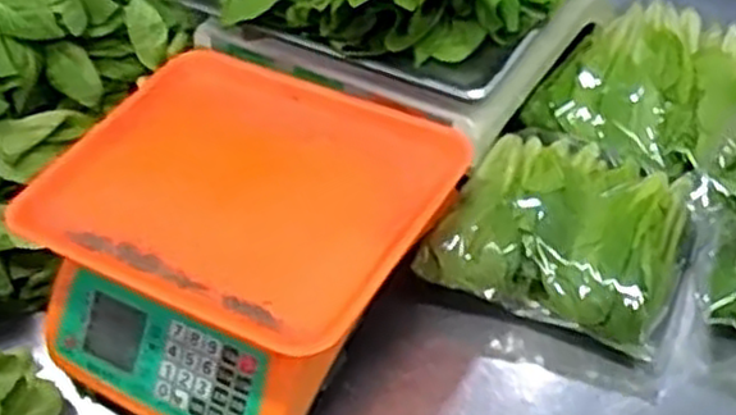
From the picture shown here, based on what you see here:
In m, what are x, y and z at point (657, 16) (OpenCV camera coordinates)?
(0.289, -0.191, 0.865)

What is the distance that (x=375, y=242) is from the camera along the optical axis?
0.641 meters

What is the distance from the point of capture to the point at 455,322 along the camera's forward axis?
2.332ft

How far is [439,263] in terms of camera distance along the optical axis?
0.695 meters

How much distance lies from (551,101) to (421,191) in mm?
218

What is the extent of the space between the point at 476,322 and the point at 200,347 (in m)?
0.216

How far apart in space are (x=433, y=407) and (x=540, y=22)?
0.354 m

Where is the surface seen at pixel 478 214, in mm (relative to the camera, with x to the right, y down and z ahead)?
(90, 6, 710)

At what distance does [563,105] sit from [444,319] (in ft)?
0.787

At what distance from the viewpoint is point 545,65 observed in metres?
0.811

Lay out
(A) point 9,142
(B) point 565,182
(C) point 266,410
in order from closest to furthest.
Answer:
1. (C) point 266,410
2. (B) point 565,182
3. (A) point 9,142

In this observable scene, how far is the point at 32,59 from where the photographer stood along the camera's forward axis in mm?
839

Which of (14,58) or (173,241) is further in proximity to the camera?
(14,58)

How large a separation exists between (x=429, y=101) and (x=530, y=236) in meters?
0.161

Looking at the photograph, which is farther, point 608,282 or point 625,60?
point 625,60

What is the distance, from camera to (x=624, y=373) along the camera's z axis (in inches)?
26.14

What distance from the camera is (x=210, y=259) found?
26.02 inches

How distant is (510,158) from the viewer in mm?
750

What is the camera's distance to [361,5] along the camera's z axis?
74.9 centimetres

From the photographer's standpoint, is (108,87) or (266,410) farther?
(108,87)

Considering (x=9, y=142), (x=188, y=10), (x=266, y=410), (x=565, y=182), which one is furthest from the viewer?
(x=188, y=10)

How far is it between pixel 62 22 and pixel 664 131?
0.552 metres

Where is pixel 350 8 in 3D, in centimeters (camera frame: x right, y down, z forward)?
(-1.3, -16.9, 77.4)
